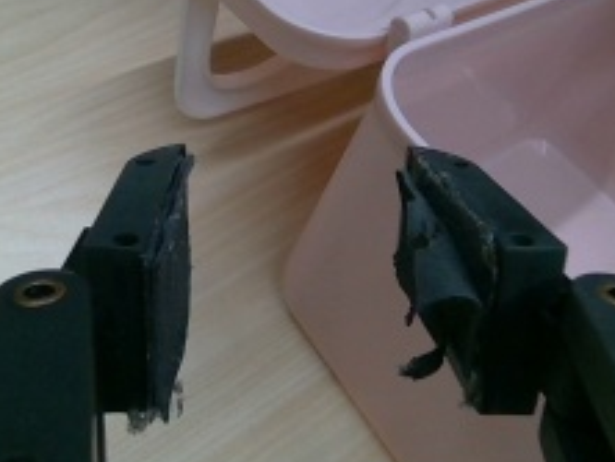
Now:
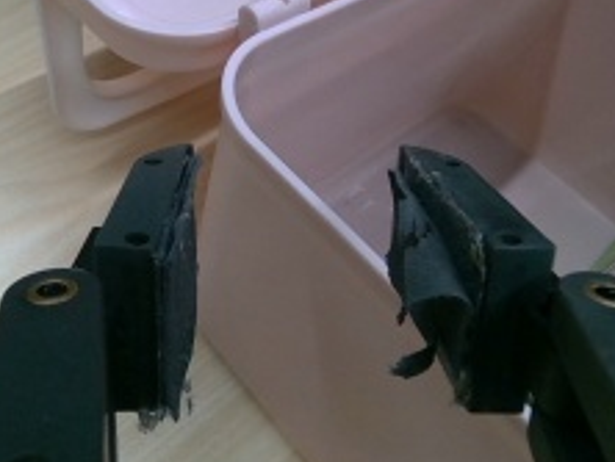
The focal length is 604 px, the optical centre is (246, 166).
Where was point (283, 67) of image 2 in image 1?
[421, 76]
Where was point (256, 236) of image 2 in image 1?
[388, 223]
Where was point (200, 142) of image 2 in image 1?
[296, 138]
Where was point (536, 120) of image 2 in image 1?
[609, 155]
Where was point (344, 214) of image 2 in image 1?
hidden
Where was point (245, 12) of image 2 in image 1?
[397, 22]
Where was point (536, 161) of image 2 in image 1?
[602, 193]
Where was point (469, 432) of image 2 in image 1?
hidden
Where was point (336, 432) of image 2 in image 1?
[431, 414]
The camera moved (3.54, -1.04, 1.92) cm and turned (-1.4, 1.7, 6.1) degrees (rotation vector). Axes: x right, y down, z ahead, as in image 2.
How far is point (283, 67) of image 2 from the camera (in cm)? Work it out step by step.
Same point in image 1: (421, 76)
Lens distortion: small
With the camera's turn undone = (421, 76) rotated by (1.4, -1.7, -6.1) degrees = (391, 45)
Disparity in x = 391 - 283 = 108 px
Pixels from centre = 391 - 246 = 145 px
Depth = (focal length * move right - pixels from centre * move ahead) / disparity = (604 * 3.54 - 145 * 1.92) / 108 = (2138.16 - 278.4) / 108 = 1859.76 / 108 = 17.2 cm
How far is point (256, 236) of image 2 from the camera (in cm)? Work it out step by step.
Same point in image 1: (388, 223)
Lens distortion: small
With the camera's turn undone = (388, 223) rotated by (1.4, -1.7, -6.1) degrees = (373, 194)
Disparity in x = 373 - 256 = 117 px
Pixels from centre = 373 - 246 = 127 px
Depth = (focal length * move right - pixels from centre * move ahead) / disparity = (604 * 3.54 - 127 * 1.92) / 117 = (2138.16 - 243.84) / 117 = 1894.32 / 117 = 16.2 cm
